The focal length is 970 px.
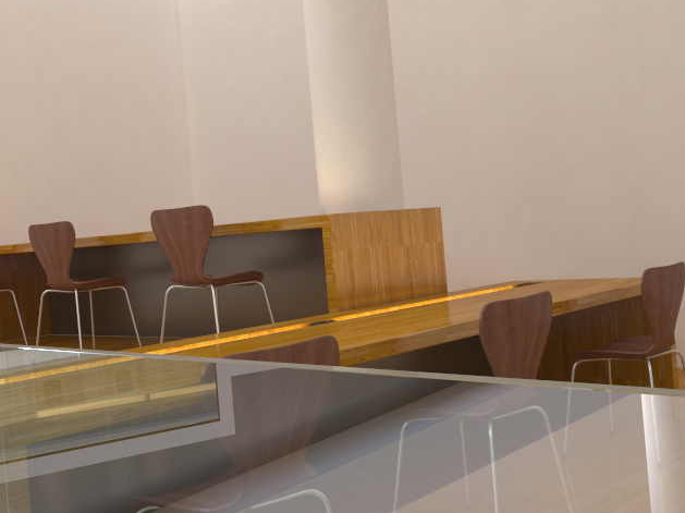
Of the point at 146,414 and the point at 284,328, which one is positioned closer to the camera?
the point at 146,414

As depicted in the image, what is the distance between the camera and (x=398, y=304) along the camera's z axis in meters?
3.87

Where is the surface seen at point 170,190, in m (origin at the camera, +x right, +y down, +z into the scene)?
(-1.41, -0.55, 7.84)

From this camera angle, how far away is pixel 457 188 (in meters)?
6.37

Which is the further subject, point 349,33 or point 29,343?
point 29,343

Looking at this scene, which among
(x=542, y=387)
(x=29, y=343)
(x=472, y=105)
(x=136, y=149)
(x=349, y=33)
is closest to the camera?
(x=542, y=387)

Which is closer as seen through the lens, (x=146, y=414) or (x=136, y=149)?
(x=146, y=414)

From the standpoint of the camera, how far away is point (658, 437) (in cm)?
80

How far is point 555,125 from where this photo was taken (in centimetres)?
589

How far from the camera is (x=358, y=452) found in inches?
40.6

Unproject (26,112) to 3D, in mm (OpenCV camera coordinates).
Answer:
(-2286, -1040, 6834)

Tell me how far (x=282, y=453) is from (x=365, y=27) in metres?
3.84

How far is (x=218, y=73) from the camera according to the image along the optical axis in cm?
773

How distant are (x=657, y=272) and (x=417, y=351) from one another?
3.37 feet

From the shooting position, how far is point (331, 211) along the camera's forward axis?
15.7 feet

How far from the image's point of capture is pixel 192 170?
802cm

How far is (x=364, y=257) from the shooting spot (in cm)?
391

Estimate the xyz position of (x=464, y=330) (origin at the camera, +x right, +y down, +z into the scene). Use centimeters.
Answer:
(37, 23, 302)

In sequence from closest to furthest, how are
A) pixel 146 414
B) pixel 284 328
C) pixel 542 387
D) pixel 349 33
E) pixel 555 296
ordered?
pixel 542 387 → pixel 146 414 → pixel 284 328 → pixel 555 296 → pixel 349 33

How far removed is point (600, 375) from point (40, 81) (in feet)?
15.0

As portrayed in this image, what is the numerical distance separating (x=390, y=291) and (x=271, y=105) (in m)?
3.67

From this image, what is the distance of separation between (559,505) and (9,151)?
6457mm

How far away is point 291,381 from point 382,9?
3.94 meters
